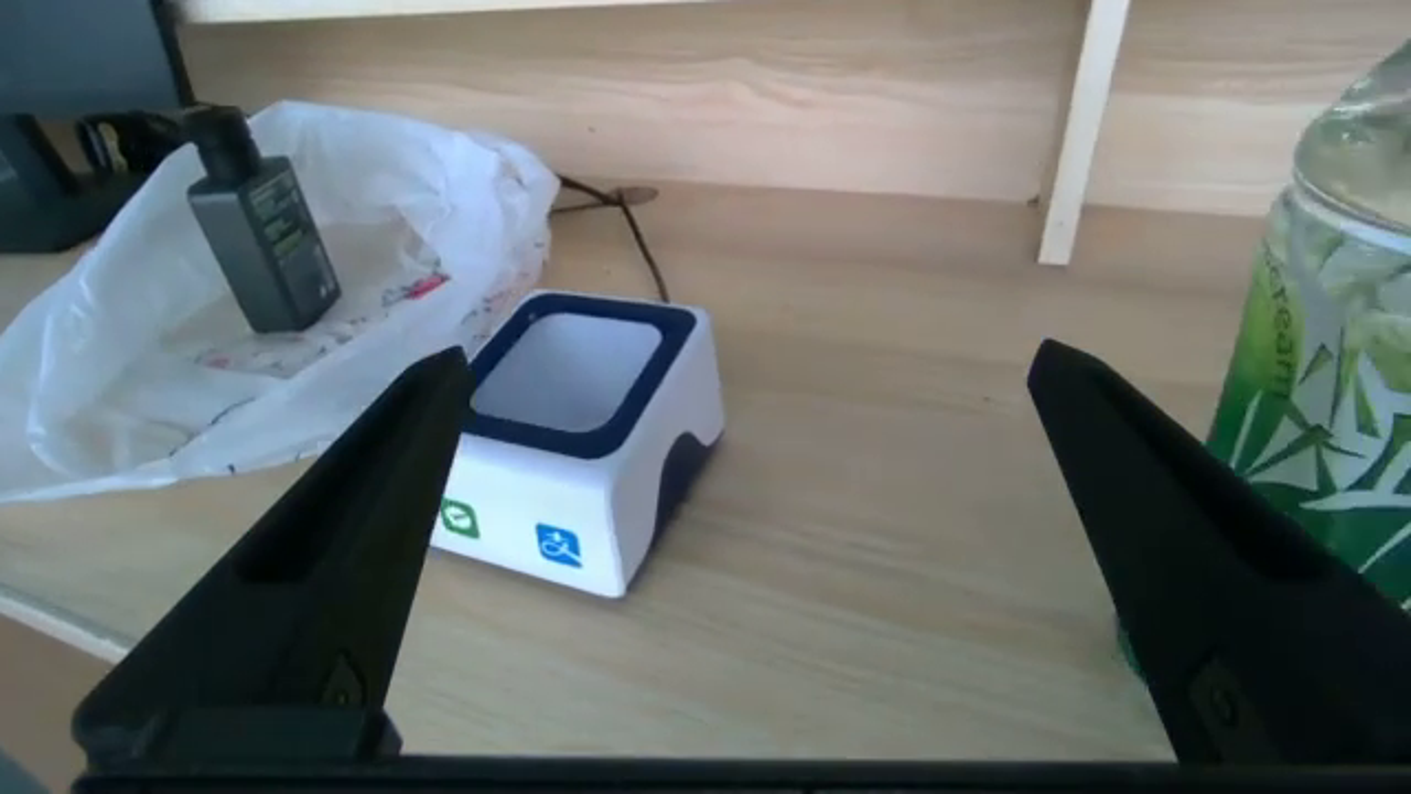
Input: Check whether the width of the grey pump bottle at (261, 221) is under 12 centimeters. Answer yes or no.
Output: Yes
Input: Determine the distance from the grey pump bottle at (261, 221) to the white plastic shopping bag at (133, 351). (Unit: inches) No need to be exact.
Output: About 4 inches
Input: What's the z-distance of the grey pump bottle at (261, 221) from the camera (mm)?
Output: About 447 millimeters
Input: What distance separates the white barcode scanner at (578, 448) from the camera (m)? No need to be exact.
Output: About 0.27 meters
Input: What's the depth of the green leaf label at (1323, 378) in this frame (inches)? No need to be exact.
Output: About 6 inches
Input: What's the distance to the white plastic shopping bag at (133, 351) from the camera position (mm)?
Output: About 428 millimeters
